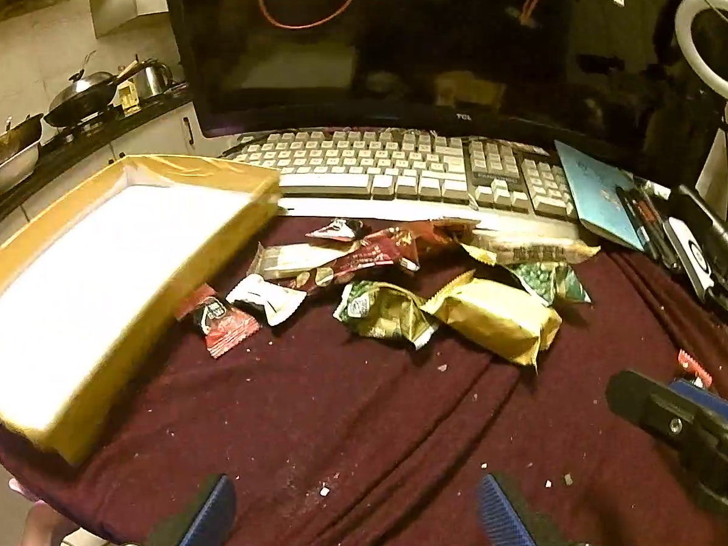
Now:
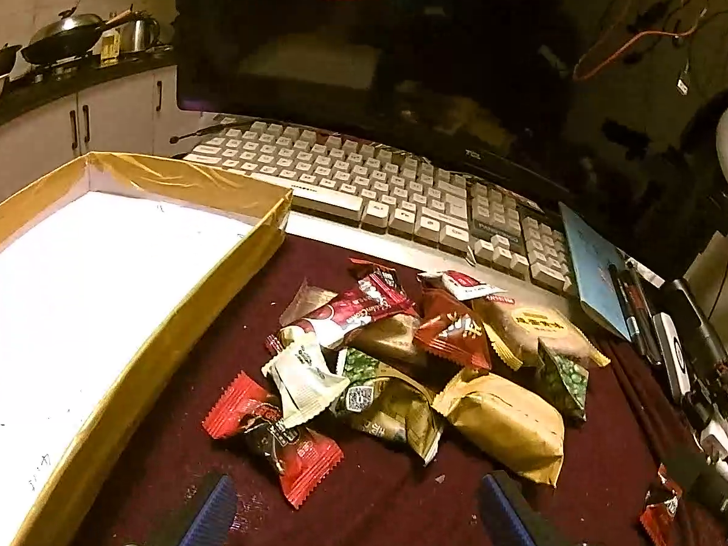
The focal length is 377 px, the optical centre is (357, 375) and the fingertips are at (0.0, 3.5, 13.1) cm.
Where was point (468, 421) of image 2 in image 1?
[456, 318]
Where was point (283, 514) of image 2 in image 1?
[297, 398]
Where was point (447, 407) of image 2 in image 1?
[435, 307]
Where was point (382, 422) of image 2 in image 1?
[382, 326]
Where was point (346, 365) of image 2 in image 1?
[347, 287]
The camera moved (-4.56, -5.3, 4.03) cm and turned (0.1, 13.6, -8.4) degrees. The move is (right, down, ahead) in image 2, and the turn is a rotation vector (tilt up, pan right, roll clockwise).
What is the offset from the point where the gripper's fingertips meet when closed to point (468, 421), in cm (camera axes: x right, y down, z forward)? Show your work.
In image 1: (456, 318)
Lens distortion: small
Corrected for the turn = (456, 318) rotated by (-0.1, -13.6, 8.4) degrees = (372, 329)
Parallax in x = 372 - 468 = -96 px
Pixels from centre = 372 - 357 = 15 px
Depth = (focal length * move right - pixels from centre * move ahead) / parallax = (377 * (-4.56) - 15 * 4.03) / (-96) = (-1719.12 - 60.45) / (-96) = -1779.57 / (-96) = 18.5 cm
Right of the camera ~ 5.6 cm
Down from the camera ~ 2.3 cm
Offset = (right, down, depth) - fingertips = (5.6, 2.3, 18.5) - (0.0, 3.5, 13.1) = (5.6, -1.2, 5.4) cm
Would the fingertips close on that exact spot? no
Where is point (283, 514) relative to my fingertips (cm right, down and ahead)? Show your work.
In image 1: (297, 398)
Lens distortion: small
Corrected for the turn = (297, 398) rotated by (-0.1, -13.6, 8.4) degrees = (197, 384)
Parallax in y = 384 - 514 = -130 px
Pixels from centre = 384 - 375 = 9 px
Depth = (focal length * move down - pixels from centre * move ahead) / parallax = (377 * (-5.3) - 9 * 4.03) / (-130) = (-1998.1 - 36.27) / (-130) = -2034.37 / (-130) = 15.6 cm
Right of the camera ~ -3.3 cm
Down from the camera ~ 6.1 cm
Offset = (right, down, depth) - fingertips = (-3.3, 6.1, 15.6) - (0.0, 3.5, 13.1) = (-3.3, 2.6, 2.5) cm
Would the fingertips close on that exact spot? no
